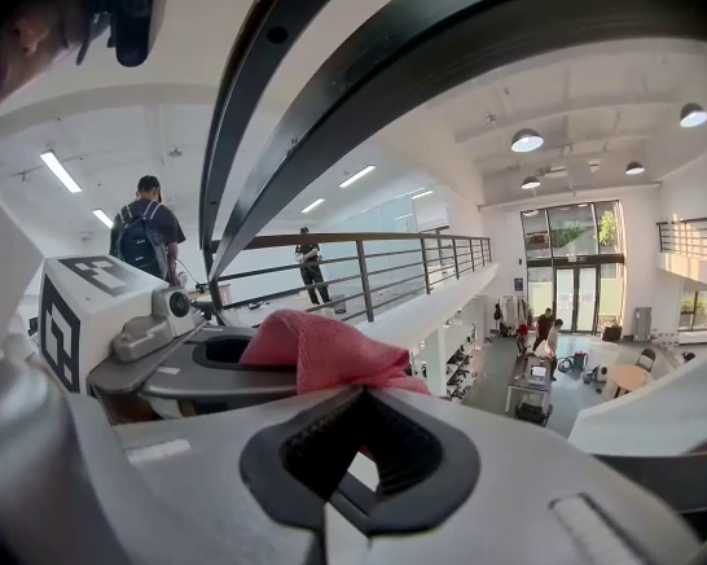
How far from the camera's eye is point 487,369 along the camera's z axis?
13.846 ft

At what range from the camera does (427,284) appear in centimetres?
260.2

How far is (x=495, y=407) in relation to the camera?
294.9 cm

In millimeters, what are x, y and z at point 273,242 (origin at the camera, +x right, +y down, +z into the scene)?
(-538, -268, 1274)

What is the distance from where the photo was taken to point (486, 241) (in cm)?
557.8

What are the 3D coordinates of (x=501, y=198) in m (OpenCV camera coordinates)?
(4.732, -2.769, 5.116)

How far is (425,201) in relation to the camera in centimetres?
467.1

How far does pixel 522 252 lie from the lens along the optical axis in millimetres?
5069

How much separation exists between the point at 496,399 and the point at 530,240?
507.1cm

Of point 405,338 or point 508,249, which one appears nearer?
point 405,338

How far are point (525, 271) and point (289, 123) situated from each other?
750.4 centimetres

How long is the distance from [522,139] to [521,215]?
14.589 ft

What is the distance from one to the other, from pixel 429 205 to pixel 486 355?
462.7 centimetres

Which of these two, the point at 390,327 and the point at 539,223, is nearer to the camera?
the point at 390,327

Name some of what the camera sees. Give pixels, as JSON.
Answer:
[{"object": "open ground floor", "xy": [580, 402]}, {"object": "round table", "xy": [627, 380]}]

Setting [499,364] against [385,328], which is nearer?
[385,328]

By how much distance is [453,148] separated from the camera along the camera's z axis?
3648mm

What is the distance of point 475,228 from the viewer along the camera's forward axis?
5155 mm
